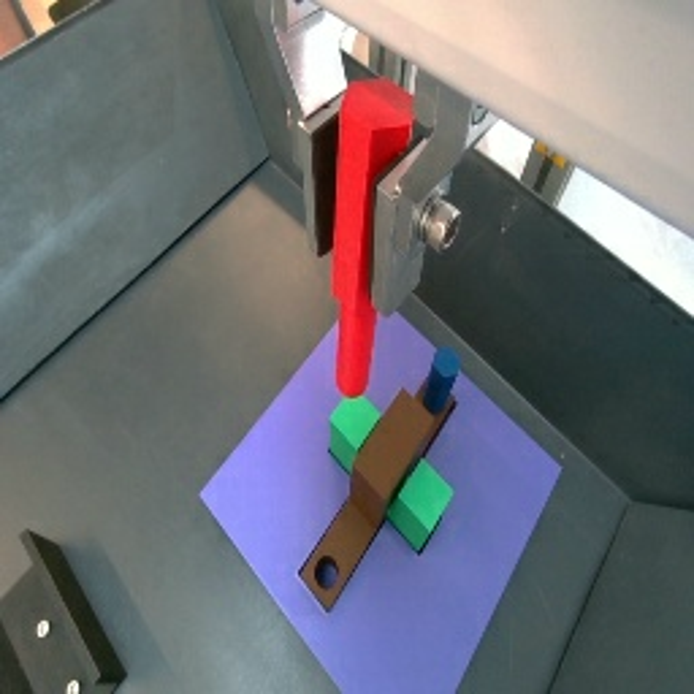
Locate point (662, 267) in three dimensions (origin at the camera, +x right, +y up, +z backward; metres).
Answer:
(0.371, 0.069, -0.480)

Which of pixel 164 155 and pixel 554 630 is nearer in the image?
pixel 554 630

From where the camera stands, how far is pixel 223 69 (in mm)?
552

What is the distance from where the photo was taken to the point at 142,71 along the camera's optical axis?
503 mm

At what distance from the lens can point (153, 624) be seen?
0.375 m

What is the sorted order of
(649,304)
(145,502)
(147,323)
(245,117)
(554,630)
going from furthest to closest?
1. (245,117)
2. (147,323)
3. (145,502)
4. (554,630)
5. (649,304)

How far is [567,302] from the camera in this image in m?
0.384

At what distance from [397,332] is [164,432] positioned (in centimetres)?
25.6

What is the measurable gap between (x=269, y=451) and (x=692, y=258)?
51.1 centimetres

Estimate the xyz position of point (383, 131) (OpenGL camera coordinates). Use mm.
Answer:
(12, 44, -114)

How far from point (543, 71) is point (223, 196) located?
554 mm

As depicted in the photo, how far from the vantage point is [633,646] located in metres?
0.335

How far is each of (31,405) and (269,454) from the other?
28.1 cm

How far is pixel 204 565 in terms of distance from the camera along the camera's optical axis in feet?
1.294

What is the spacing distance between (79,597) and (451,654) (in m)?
0.319

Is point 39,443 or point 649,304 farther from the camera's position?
point 39,443

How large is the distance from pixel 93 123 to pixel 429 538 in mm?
493

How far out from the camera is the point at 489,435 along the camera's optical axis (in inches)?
15.34

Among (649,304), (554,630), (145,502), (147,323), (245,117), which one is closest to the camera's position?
(649,304)

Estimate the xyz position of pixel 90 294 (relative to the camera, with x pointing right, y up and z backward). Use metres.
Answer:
(-0.289, 0.046, -0.487)

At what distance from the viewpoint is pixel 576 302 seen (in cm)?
37.8

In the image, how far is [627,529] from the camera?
1.301ft

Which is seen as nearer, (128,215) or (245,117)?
(128,215)
